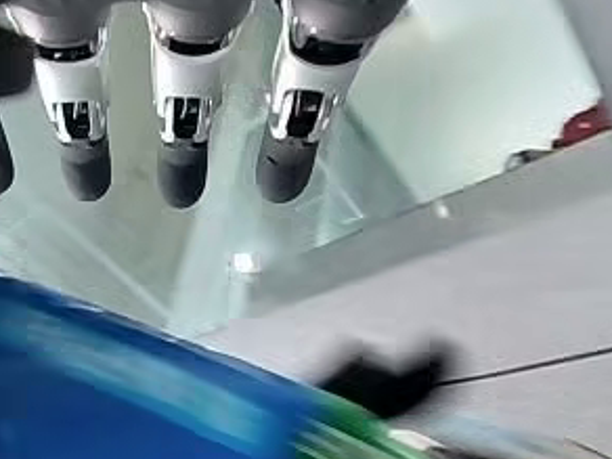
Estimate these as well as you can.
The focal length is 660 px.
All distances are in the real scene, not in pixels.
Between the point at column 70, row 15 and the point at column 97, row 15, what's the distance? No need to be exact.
11 mm.
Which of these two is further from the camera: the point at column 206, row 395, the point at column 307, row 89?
The point at column 307, row 89.
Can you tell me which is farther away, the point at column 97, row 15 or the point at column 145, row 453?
The point at column 97, row 15.
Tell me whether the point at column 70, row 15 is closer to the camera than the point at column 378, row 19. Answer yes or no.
No.
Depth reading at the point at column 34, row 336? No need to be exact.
133 mm.
